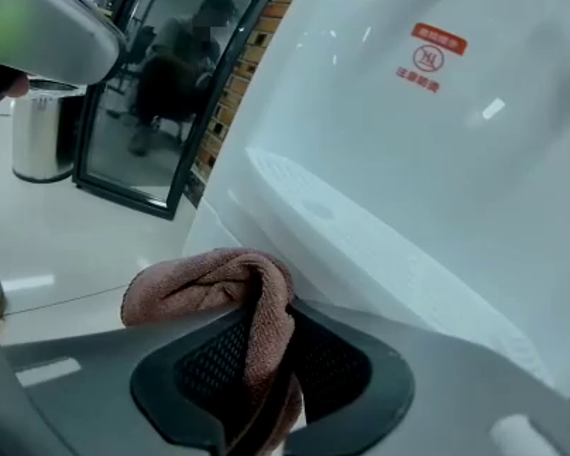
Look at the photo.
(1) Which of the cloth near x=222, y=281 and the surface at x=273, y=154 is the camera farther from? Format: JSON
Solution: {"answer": "surface at x=273, y=154"}
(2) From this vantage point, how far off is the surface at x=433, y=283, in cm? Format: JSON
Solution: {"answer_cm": 9.2}
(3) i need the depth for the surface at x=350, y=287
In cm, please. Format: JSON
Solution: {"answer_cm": 7.4}
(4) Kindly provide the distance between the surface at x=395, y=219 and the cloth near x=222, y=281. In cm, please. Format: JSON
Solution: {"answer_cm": 10.4}
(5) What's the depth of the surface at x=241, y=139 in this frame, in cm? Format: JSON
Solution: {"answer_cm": 13.2}
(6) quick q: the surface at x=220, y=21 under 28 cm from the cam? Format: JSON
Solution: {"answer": false}
